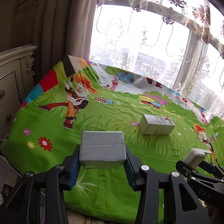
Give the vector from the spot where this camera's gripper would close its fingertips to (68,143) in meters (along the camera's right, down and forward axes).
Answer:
(-0.080, 0.022, 0.078)

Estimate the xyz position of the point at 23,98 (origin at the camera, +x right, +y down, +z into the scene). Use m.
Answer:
(-0.415, -0.075, 0.369)

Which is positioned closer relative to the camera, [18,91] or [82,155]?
[82,155]

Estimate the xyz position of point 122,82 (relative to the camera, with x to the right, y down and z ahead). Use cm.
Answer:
(5.8, -16.0, 55.9)

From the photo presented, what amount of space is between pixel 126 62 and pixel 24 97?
1.924 ft

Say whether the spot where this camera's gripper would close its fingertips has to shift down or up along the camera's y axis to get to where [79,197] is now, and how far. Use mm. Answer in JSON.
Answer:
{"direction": "down", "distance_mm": 94}

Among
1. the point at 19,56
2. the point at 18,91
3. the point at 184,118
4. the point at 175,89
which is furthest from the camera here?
the point at 175,89

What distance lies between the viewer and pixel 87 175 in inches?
6.40

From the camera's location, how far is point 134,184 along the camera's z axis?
6.0 centimetres

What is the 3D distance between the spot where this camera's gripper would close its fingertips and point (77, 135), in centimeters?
12.2

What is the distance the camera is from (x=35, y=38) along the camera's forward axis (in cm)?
30.7

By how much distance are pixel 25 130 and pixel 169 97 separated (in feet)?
2.129

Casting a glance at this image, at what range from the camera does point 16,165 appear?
0.404ft

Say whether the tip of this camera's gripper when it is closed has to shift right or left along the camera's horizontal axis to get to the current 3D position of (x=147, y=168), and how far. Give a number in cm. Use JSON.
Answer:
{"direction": "right", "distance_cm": 4.1}

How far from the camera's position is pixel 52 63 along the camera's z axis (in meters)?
0.393

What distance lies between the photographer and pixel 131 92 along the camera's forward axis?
0.509m

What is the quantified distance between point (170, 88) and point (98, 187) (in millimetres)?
648

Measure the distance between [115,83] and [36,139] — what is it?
45.4 cm

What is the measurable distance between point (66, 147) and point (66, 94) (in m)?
0.201

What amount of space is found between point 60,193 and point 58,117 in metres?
0.238

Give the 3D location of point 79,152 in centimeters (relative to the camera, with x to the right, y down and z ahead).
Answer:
(-3.2, 3.9, 9.5)

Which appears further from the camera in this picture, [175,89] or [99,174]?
[175,89]

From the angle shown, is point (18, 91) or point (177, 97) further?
point (177, 97)

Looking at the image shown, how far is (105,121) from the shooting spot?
0.974 feet

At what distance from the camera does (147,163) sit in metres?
0.211

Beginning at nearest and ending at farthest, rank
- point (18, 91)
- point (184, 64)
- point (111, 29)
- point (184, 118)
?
point (18, 91), point (184, 118), point (111, 29), point (184, 64)

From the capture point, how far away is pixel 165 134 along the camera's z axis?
1.004ft
